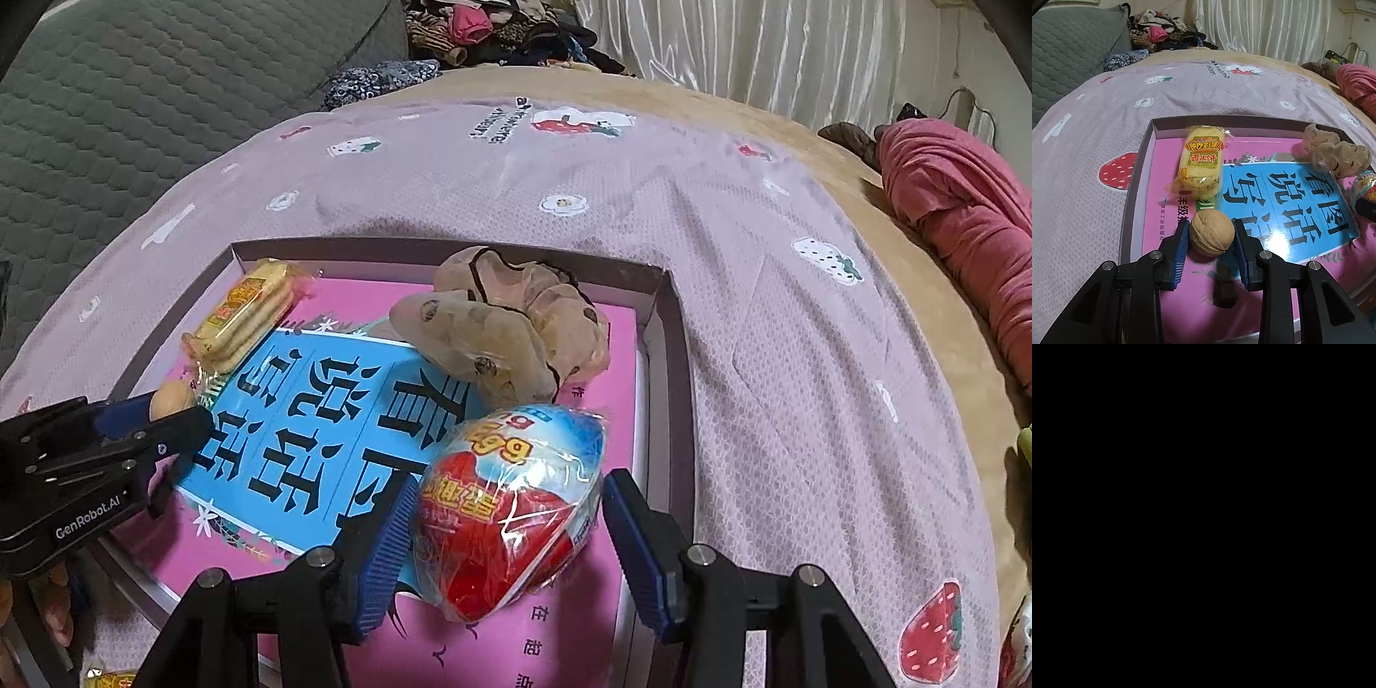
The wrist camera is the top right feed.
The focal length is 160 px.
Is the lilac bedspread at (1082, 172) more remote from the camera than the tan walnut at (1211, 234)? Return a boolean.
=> true
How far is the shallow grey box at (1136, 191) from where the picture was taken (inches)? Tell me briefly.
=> Measured from the camera, the shallow grey box at (1136, 191) is 5.1 inches away.
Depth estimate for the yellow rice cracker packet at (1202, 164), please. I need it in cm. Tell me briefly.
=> The yellow rice cracker packet at (1202, 164) has a depth from the camera of 14.3 centimetres.
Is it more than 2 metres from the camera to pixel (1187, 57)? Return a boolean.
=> false
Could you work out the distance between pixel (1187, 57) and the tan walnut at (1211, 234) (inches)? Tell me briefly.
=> The tan walnut at (1211, 234) lies at a distance from pixel (1187, 57) of about 36.1 inches.
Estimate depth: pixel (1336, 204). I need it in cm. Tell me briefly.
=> From the viewpoint of this photo, pixel (1336, 204) is 14.0 centimetres away.
